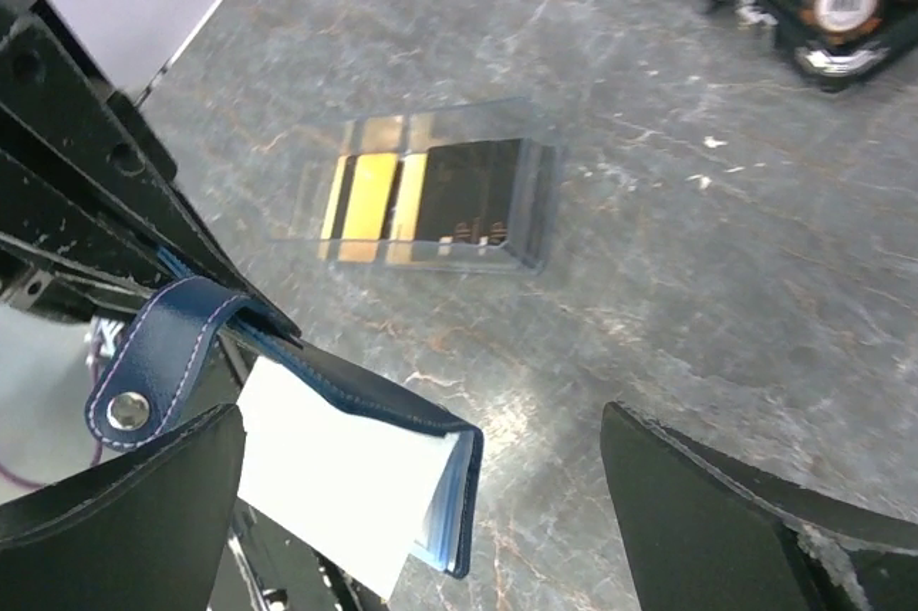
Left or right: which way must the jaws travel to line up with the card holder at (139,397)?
left

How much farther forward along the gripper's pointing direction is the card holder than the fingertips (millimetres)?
approximately 7 mm

